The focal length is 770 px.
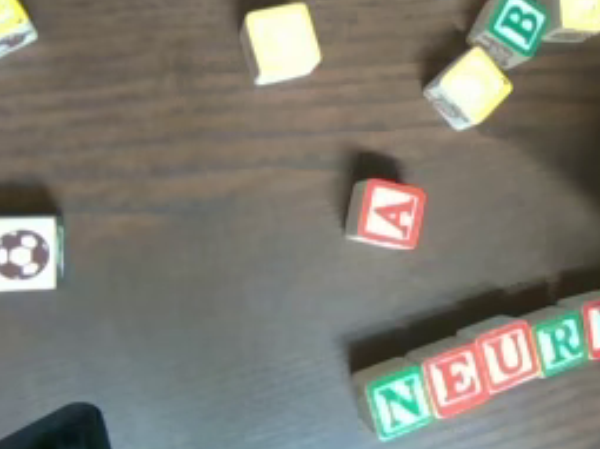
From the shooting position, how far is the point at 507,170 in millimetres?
420

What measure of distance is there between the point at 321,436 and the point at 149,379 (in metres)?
0.09

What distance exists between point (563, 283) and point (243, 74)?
0.692ft

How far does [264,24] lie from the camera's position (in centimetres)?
36.9

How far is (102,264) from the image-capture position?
38.7cm

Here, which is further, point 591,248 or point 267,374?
point 591,248

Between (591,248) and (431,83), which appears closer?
(431,83)

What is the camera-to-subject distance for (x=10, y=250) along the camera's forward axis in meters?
0.35

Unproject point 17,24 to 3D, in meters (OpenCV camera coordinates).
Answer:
(-0.117, -0.086, 0.354)

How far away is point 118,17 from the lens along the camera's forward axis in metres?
0.39

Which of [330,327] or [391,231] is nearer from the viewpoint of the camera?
[391,231]

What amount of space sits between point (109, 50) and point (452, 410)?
0.792 ft

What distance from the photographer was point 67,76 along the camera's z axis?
1.266 feet

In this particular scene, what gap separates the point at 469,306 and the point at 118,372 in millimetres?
177

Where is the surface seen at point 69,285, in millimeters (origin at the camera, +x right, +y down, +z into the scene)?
(-102, 27, 384)

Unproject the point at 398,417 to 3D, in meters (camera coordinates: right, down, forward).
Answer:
(0.049, 0.094, 0.376)

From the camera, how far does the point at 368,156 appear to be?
0.41 meters

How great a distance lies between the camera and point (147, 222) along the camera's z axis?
0.39 meters

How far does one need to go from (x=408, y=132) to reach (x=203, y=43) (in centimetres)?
11.3

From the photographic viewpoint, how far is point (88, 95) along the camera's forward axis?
387mm
